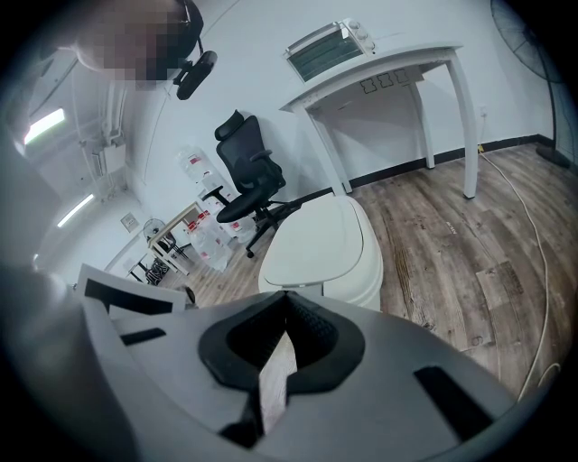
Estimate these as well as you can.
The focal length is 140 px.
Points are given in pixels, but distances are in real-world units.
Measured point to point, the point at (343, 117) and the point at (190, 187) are 2.19 m apart.
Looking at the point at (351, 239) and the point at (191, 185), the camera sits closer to the point at (351, 239).
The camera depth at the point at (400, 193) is 0.74 m.
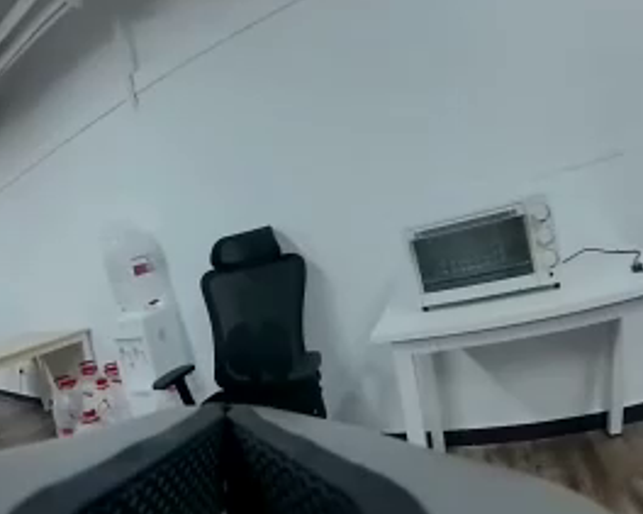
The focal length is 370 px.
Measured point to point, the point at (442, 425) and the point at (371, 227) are 0.90 m apart.
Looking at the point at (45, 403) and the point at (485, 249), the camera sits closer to the point at (485, 249).
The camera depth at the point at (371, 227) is 1.53 m.
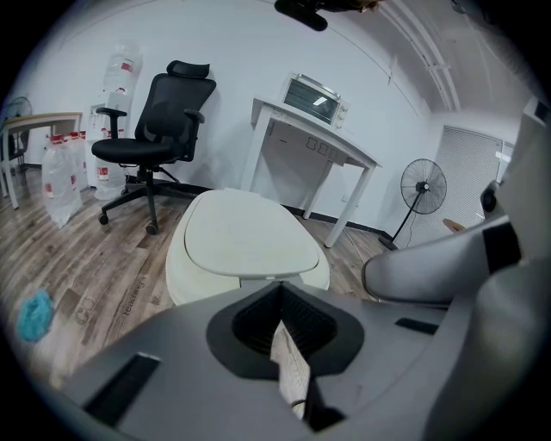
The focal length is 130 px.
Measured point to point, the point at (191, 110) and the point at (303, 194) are 1.14 m apart.
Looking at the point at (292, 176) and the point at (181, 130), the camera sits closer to the point at (181, 130).
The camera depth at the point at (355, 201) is 0.83 m.
